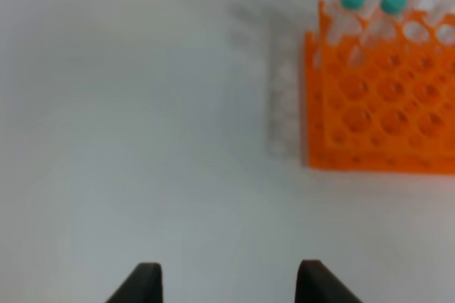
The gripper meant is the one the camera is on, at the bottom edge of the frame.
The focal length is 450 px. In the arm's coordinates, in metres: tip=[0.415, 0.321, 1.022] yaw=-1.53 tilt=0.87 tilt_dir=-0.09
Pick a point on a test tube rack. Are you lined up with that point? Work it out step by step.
Test tube rack: at (383, 97)
Spot straight below the gripper: below the image
Error right in the image ≈ 0.197 m
Error up in the image ≈ 0.247 m
Image right, in the arm's axes = (cos(yaw), sin(yaw)) = (cos(-1.53), sin(-1.53)) = (0.041, -0.999)
Image up, in the arm's axes = (-sin(yaw), cos(yaw)) = (0.999, 0.041)
Move = error right × image right + error up × image up = 0.197 × (0.041, -0.999) + 0.247 × (0.999, 0.041) = (0.255, -0.187) m
New position = tip + move = (0.415, 0.321) + (0.255, -0.187) = (0.670, 0.134) m
Length of the move = √(0.255² + (-0.187)²) = 0.316 m
Lined up (within 0.02 m)? 0.316 ≥ 0.02, so no
